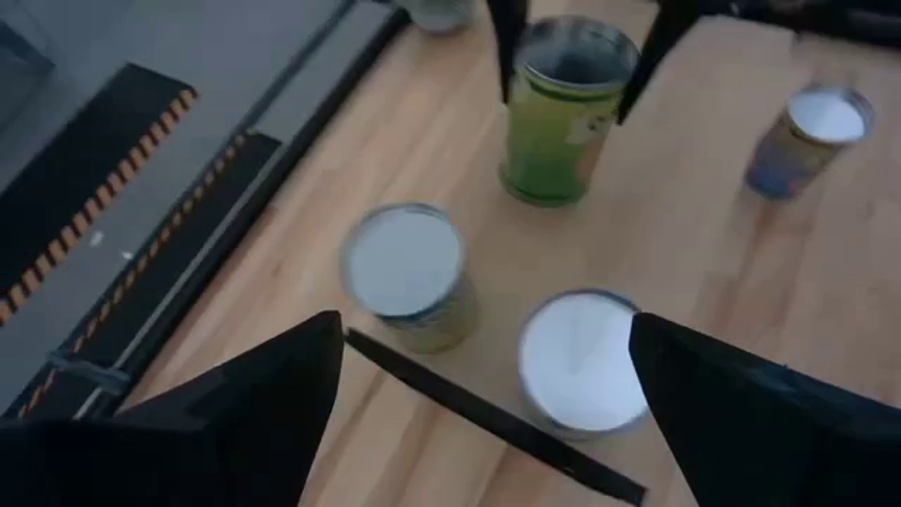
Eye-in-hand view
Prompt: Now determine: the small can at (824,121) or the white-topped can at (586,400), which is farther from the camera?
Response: the small can

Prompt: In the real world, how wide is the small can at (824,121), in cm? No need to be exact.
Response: 7 centimetres

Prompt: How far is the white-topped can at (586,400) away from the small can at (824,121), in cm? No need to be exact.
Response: 39 centimetres

